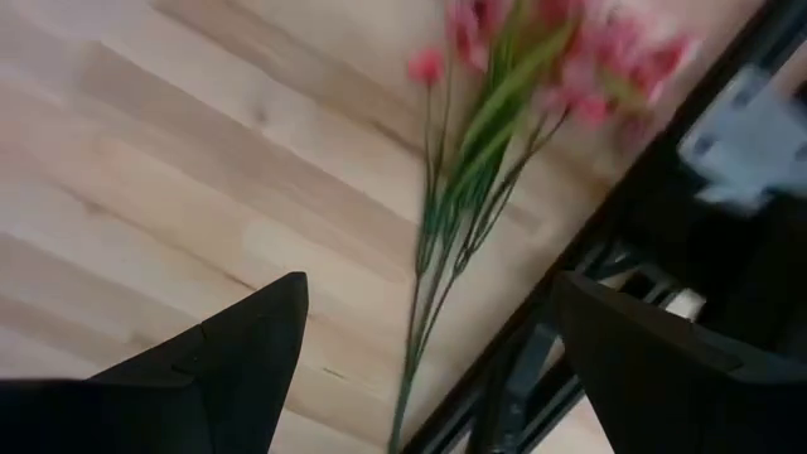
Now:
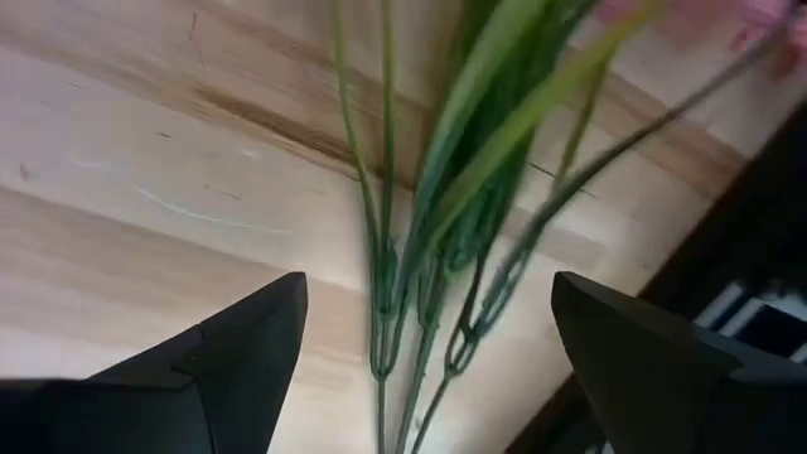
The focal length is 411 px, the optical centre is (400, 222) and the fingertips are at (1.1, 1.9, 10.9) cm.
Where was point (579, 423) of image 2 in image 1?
[522, 325]
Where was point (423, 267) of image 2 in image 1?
[449, 210]
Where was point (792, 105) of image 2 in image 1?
[634, 159]
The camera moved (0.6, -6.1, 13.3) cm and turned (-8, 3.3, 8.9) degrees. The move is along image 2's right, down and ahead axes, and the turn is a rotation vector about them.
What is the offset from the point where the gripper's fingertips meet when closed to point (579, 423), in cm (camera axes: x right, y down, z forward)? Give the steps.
Match in image 1: (522, 325)
Lens distortion: small
Corrected for the turn = (522, 325) rotated by (8, -3.3, -8.9) degrees = (504, 247)
Disparity in y = 247 − 423 = -176 px
Pixels from centre = 247 − 222 = 25 px
Depth = (focal length × move down − pixels from centre × move ahead) ÷ disparity = (411 × (-6.1) − 25 × 13.3) ÷ (-176) = (-2507.1 − 332.5) ÷ (-176) = -2839.6 ÷ (-176) = 16.1 cm
Right of the camera ≈ 7.1 cm
Down from the camera ≈ 8.0 cm
Offset = (right, down, depth) − fingertips = (7.1, 8.0, 16.1) − (1.1, 1.9, 10.9) = (6.0, 6.1, 5.2) cm
Would the fingertips close on that exact spot? no
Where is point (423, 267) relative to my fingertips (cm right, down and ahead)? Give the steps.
Match in image 1: (449, 210)
Lens distortion: small
Corrected for the turn = (449, 210) rotated by (8, -3.3, -8.9) degrees = (419, 147)
Disparity in y = 147 − 267 = -120 px
Pixels from centre = 147 − 222 = -75 px
Depth = (focal length × move down − pixels from centre × move ahead) ÷ disparity = (411 × (-6.1) − (-75) × 13.3) ÷ (-120) = (-2507.1 − (-997.5)) ÷ (-120) = -1509.6 ÷ (-120) = 12.6 cm
Right of the camera = (x − centre x) × depth ÷ focal length = (423 − 400) × 12.6 ÷ 411 = 0.7 cm
Down from the camera = (y − centre y) × depth ÷ focal length = (267 − 222) × 12.6 ÷ 411 = 1.4 cm
Offset = (right, down, depth) − fingertips = (0.7, 1.4, 12.6) − (1.1, 1.9, 10.9) = (-0.4, -0.5, 1.7) cm
Would the fingertips close on that exact spot? no
